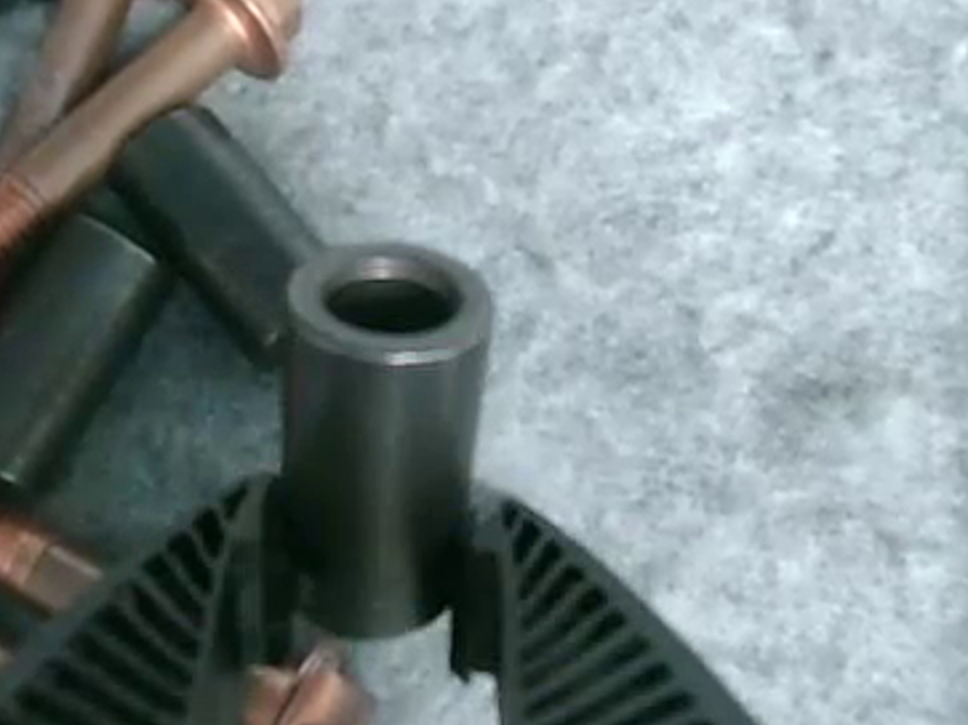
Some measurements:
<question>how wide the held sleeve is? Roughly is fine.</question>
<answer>Probably around 0.02m.</answer>
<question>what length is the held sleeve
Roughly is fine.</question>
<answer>Probably 0.04m.</answer>
